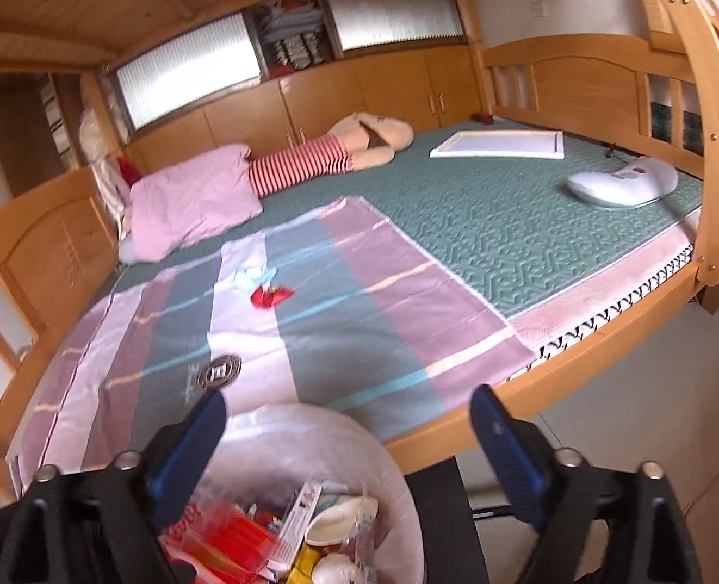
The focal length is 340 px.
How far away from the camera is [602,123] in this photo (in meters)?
0.896

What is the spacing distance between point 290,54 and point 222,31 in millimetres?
391

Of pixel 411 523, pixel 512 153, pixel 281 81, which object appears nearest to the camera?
pixel 411 523

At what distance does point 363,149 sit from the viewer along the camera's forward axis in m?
1.236

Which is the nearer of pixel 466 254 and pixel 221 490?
pixel 221 490

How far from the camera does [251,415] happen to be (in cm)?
30.4

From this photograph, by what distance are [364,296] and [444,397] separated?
23.4 centimetres

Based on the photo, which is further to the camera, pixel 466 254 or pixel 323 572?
pixel 466 254

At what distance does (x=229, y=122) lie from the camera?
138.0 centimetres

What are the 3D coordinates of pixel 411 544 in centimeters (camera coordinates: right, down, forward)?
(3.4, 15.7, 16.5)

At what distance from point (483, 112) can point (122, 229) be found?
1.924 m

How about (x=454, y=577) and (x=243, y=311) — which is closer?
(x=454, y=577)

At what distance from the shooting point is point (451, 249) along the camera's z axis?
60.1 cm

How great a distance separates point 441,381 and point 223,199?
0.995 meters

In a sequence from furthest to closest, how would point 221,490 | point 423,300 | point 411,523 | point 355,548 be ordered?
point 423,300, point 221,490, point 355,548, point 411,523

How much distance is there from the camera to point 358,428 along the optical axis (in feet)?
0.827

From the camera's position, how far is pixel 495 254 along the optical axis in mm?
553

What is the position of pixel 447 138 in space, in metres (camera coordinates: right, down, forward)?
(0.396, -0.683, 1.350)

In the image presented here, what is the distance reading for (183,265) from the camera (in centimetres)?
89.0

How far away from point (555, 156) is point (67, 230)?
1.660 m

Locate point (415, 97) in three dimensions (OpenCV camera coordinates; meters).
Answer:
(0.300, -1.019, 1.530)

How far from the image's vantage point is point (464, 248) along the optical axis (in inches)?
23.37

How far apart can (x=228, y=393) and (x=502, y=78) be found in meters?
1.822
